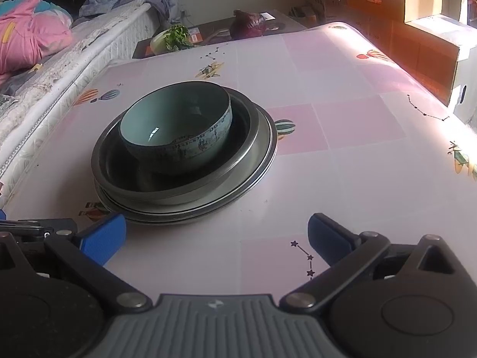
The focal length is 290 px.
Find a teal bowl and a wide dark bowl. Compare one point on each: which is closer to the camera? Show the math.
Teal bowl: at (179, 125), depth ≈ 31.5 cm
Wide dark bowl: at (135, 179), depth ≈ 28.0 cm
Depths: 28.0 < 31.5
Closer: wide dark bowl
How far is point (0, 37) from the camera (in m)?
0.691
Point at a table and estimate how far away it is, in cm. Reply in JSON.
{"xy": [346, 145], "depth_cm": 29.5}
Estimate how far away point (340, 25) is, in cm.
64.1
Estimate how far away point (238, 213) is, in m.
0.258
